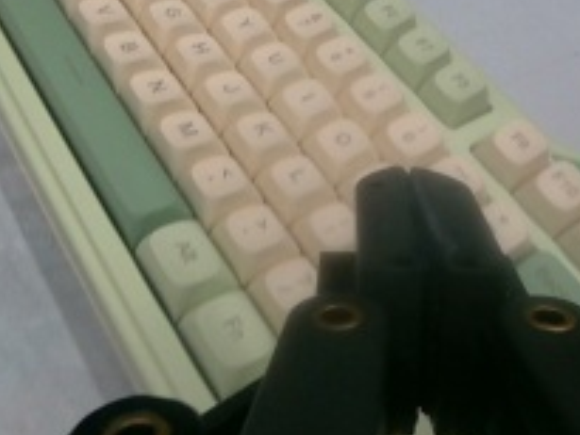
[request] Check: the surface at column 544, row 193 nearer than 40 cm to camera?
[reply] yes
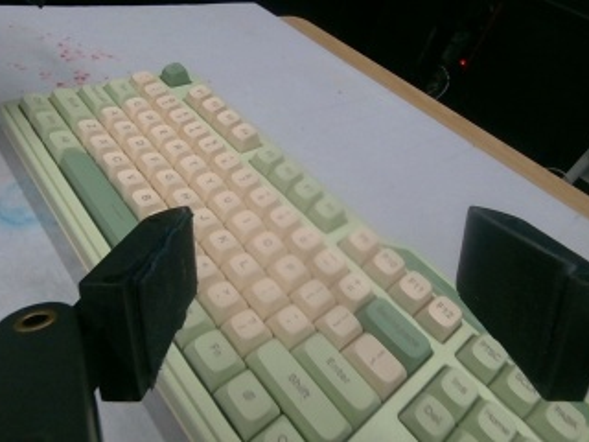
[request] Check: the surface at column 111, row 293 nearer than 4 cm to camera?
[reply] no
